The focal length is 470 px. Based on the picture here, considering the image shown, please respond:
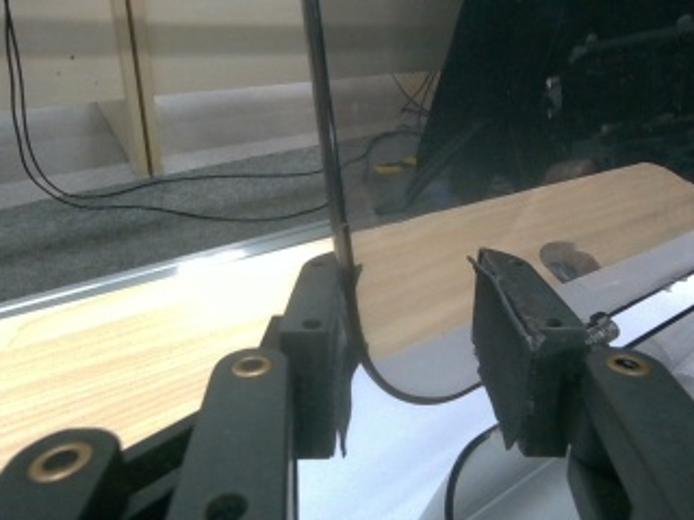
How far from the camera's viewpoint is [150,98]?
121.5cm

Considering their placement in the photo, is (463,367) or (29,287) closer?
(463,367)

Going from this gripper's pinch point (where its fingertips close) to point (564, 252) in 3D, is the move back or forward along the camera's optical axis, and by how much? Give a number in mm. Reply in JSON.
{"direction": "forward", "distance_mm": 36}

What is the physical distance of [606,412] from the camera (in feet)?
0.197

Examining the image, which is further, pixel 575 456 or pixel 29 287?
pixel 29 287

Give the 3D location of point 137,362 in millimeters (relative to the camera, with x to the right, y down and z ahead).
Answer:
(-98, 49, 225)

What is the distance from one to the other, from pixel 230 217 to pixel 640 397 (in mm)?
1288

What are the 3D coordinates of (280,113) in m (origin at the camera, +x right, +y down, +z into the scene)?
(-0.239, -0.533, 1.727)

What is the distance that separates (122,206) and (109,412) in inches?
45.83

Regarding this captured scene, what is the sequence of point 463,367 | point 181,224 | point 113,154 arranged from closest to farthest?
point 463,367, point 181,224, point 113,154

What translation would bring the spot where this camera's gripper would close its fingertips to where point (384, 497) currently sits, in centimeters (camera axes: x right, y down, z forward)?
(0.0, 8.3, 6.5)

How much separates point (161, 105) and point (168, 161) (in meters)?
0.196

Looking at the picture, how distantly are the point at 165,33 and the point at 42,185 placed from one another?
0.512 metres

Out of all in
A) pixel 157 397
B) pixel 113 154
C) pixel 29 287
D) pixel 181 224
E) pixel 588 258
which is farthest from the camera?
pixel 113 154

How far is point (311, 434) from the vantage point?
79 mm

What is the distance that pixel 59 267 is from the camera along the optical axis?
1.083 meters

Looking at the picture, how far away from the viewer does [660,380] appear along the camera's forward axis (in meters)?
0.063

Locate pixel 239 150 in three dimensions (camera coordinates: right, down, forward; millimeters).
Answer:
(-341, -350, 1519)

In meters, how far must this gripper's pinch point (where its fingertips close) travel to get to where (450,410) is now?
0.116

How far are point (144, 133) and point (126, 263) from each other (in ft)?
1.218

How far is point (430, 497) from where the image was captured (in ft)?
0.593

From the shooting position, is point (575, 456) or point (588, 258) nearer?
point (575, 456)

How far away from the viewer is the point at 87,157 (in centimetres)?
135.7

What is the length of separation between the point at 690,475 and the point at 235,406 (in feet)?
0.176

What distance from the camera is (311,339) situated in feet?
0.252

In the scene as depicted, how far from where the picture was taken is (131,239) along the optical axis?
117.3 cm

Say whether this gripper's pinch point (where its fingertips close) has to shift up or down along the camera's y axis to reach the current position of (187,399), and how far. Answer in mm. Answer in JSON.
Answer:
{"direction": "down", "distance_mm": 55}
